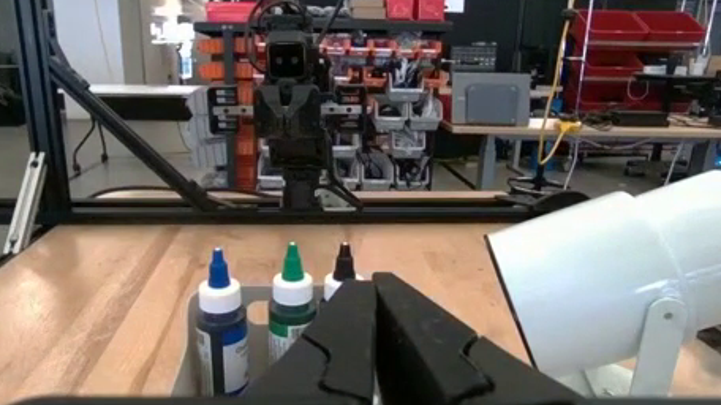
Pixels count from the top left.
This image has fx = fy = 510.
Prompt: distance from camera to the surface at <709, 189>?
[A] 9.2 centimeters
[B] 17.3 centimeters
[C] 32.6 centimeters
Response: [C]

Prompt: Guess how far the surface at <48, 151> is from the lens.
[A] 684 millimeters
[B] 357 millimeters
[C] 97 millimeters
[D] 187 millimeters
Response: [A]

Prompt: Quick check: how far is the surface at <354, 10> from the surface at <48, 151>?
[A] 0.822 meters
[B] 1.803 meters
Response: [B]

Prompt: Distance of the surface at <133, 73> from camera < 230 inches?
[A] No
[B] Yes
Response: [B]

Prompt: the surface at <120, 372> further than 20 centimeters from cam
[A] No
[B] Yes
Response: [B]

